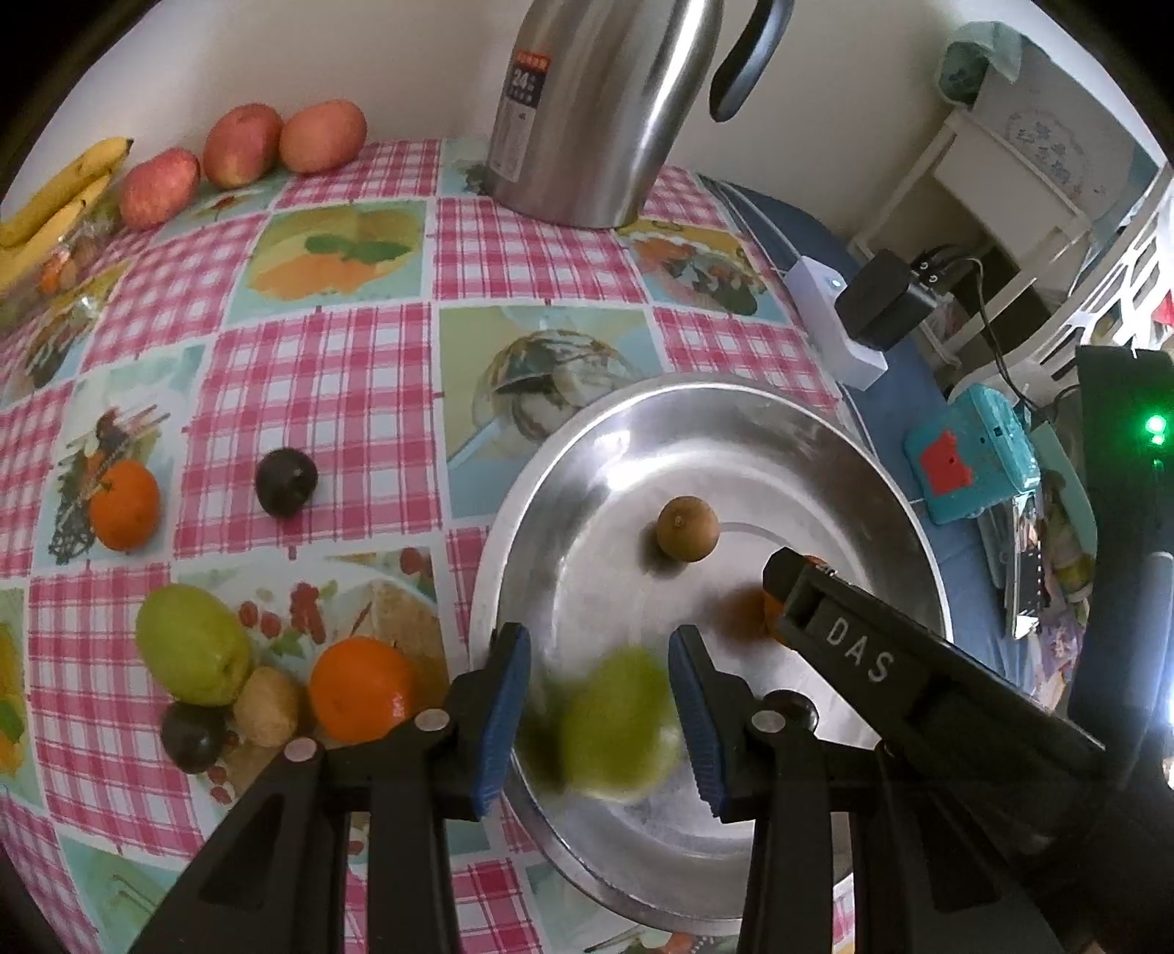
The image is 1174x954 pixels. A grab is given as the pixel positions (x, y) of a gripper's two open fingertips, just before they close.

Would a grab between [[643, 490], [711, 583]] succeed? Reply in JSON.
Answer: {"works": true}

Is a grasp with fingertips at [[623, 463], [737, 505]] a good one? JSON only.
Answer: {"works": false, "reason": "misses"}

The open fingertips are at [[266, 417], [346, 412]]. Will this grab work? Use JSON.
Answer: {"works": false, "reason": "misses"}

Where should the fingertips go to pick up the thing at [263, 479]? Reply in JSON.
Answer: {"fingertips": [[246, 530], [336, 451]]}

